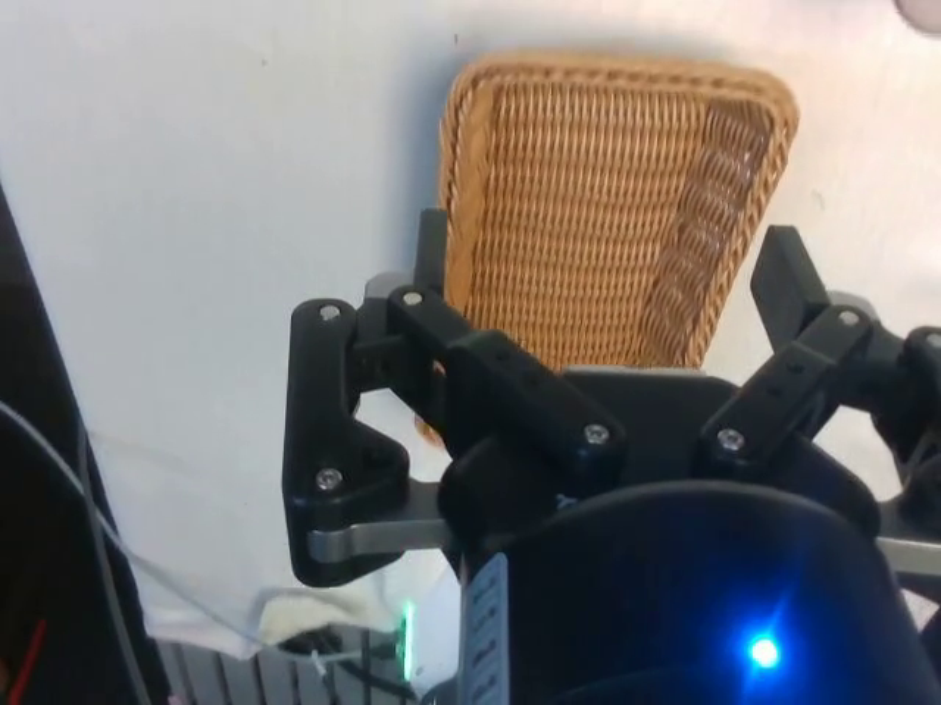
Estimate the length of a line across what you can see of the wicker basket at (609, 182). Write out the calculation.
Real size ≈ 19.0 cm
Opposite edges: (440, 205), (759, 220)
Apparent size = sqrt((759 - 440)^2 + (220 - 205)^2) = 319 px
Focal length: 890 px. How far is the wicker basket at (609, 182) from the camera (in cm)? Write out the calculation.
Distance from the camera = focal length * real size / apparent size = 890 * 19.0 / 319 = 53.0 cm
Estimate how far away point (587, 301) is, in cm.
62.9
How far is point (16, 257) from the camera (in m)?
0.63
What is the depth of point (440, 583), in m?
0.87
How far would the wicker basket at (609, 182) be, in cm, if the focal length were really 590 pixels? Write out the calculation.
Distance from the camera = focal length * real size / apparent size = 590 * 19.0 / 319 = 35.1 cm
